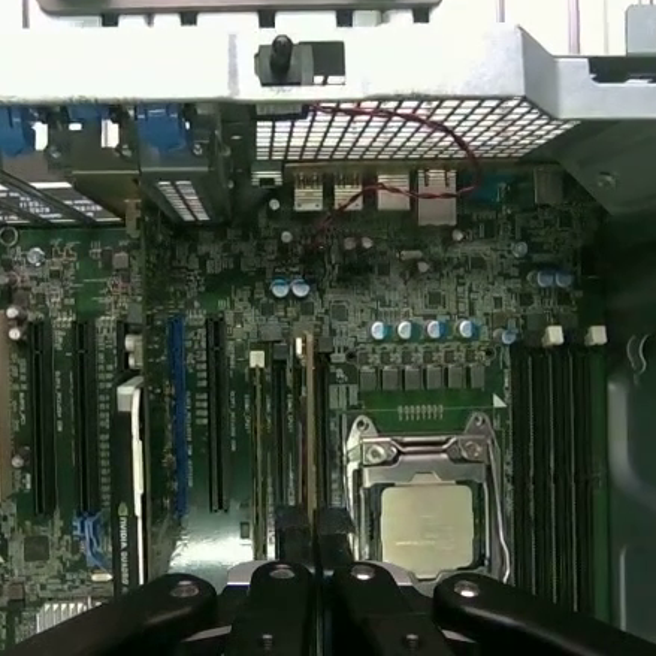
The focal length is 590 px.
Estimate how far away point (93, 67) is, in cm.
12.7
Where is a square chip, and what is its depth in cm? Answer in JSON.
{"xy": [432, 523], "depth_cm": 27.3}
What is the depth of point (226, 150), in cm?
19.9
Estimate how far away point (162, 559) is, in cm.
22.9
